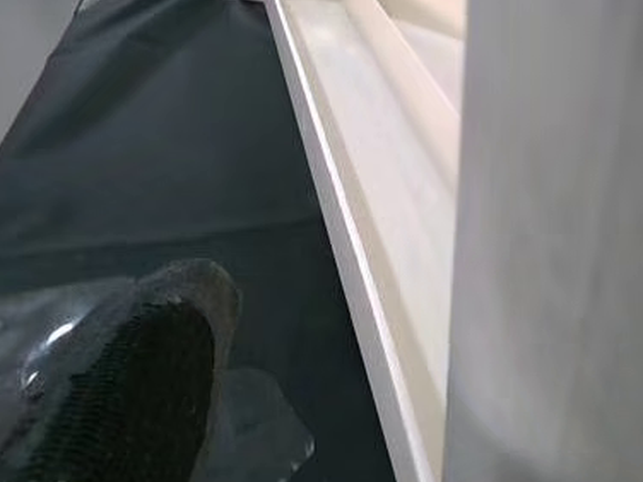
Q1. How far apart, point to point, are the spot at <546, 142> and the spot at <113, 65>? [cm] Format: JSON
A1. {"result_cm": 37.5}

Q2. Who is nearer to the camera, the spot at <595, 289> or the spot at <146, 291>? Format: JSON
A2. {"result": "spot at <595, 289>"}

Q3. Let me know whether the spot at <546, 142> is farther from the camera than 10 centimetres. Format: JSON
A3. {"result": false}

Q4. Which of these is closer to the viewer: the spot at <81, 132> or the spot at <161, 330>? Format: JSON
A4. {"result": "spot at <161, 330>"}

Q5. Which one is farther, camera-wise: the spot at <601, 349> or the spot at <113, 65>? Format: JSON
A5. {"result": "spot at <113, 65>"}

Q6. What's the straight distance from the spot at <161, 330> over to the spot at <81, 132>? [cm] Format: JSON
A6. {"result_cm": 27.9}

